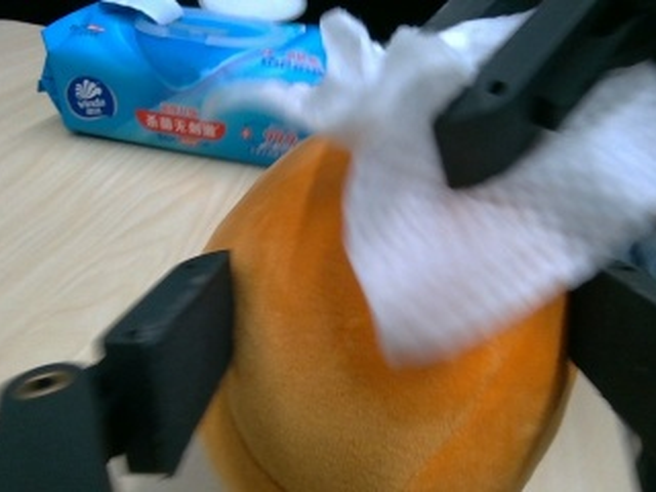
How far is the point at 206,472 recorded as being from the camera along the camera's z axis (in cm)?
16.0

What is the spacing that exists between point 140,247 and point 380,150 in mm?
195

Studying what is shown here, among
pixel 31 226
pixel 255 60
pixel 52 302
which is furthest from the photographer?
pixel 255 60

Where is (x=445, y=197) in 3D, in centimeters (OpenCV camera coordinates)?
(2.3, -1.0, 8.7)

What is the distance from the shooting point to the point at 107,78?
0.292 m

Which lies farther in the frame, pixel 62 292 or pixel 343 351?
pixel 62 292

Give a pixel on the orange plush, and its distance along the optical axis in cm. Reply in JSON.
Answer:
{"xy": [337, 390], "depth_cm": 7.8}

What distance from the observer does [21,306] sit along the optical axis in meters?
0.213

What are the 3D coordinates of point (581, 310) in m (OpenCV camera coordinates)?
(0.050, 0.013, 0.084)

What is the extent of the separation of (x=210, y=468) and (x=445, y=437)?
112 millimetres

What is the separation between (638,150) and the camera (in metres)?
0.084

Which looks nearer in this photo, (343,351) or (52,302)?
(343,351)

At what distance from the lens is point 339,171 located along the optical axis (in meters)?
0.103

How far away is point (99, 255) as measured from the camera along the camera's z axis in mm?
240

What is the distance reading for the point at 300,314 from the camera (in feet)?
0.273

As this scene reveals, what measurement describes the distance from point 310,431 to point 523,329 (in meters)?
0.042

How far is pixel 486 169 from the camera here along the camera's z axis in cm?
8.1

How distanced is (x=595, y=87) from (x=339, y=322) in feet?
0.224
